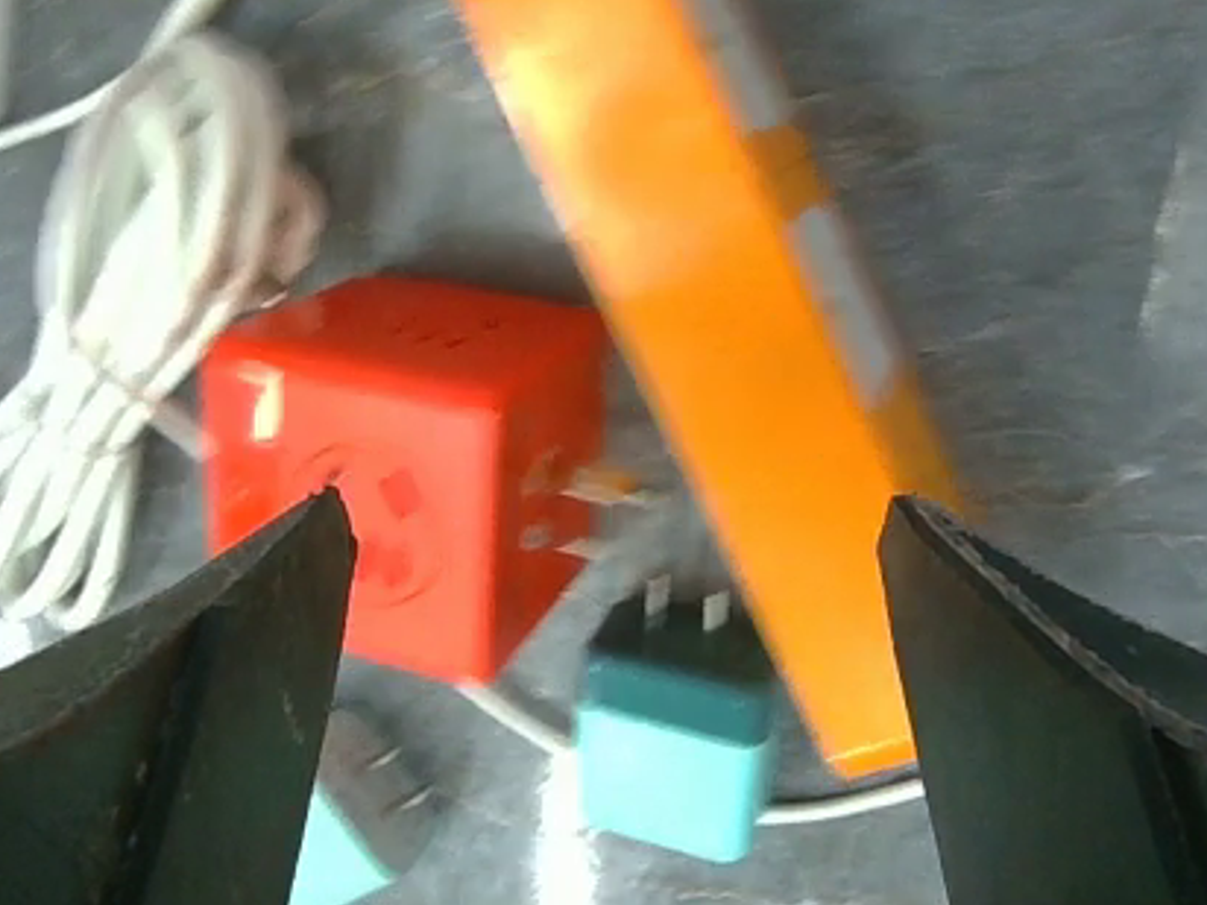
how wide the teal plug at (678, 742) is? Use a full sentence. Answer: Edge to edge, the teal plug at (678, 742) spans 4.1 centimetres.
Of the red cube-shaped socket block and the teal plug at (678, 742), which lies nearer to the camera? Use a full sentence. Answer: When the red cube-shaped socket block and the teal plug at (678, 742) are compared by distance to the camera, the closer is the red cube-shaped socket block.
